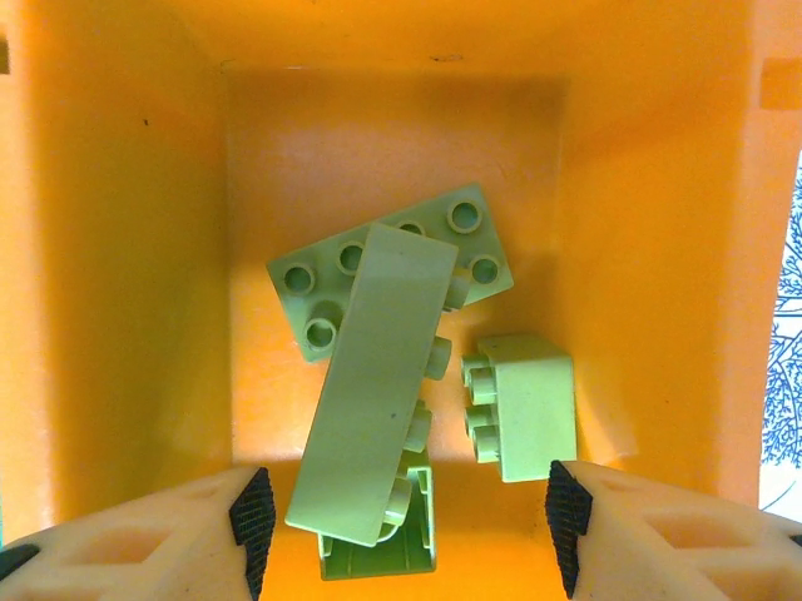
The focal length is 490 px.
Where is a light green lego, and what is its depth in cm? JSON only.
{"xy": [519, 378], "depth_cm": 12.0}
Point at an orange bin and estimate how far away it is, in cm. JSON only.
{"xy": [191, 140], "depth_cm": 11.9}
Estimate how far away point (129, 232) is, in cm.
9.5
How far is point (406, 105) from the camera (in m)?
0.140
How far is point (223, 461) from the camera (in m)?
0.145
